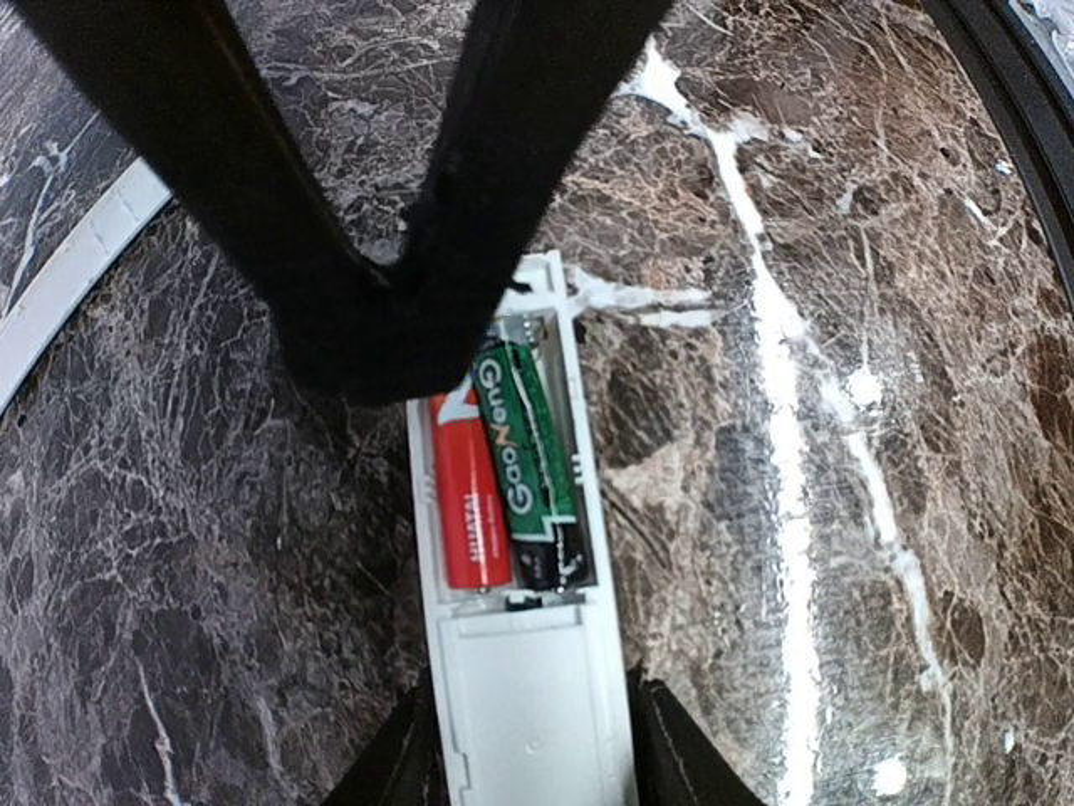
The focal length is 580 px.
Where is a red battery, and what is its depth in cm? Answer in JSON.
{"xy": [472, 511], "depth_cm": 8.7}
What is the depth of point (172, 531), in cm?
11.4
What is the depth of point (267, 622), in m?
0.11
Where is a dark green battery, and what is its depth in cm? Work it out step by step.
Location: (516, 412)
Opposite edges: (496, 464), (563, 448)
Size in pixels = sqrt((563 - 496)^2 + (464 - 448)^2) = 69 px
Real size: about 1.1 cm
Distance = focal length * real size / size in pixels = 580 * 1.1 / 69 = 9.2 cm
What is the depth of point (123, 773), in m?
0.10
